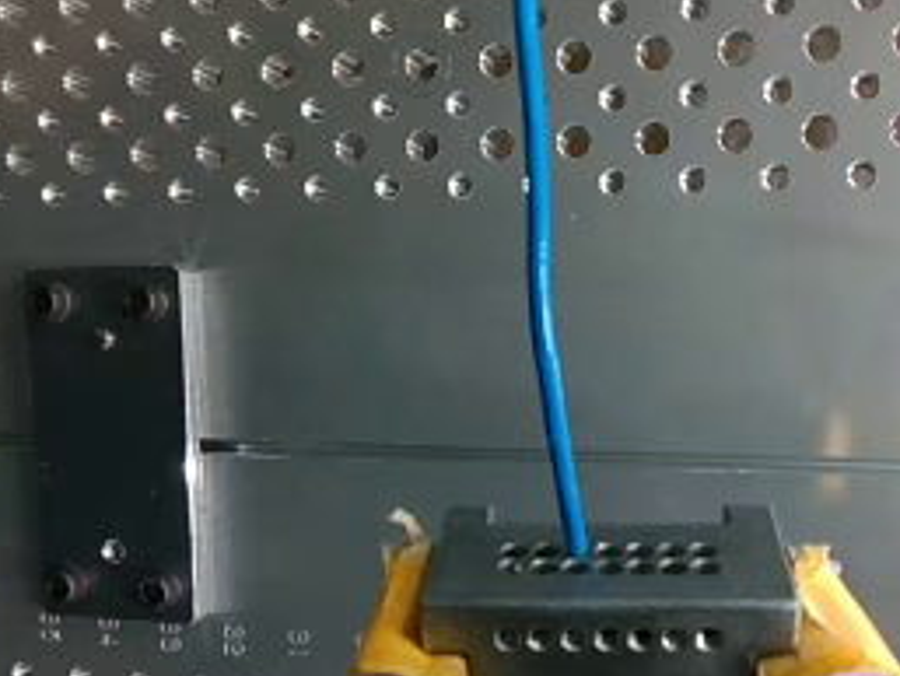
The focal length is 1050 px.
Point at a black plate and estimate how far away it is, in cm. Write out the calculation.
Location: (113, 443)
Endpoints: (102, 266), (113, 613)
Span in pixels = √((113 − 102)² + (613 − 266)²) = 347 px
Real span ≈ 9.8 cm
Depth = focal length × real span / span in pixels = 1050 × 9.8 / 347 = 29.7 cm
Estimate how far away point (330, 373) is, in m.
0.285
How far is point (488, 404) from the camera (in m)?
0.277
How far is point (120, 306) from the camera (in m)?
0.291
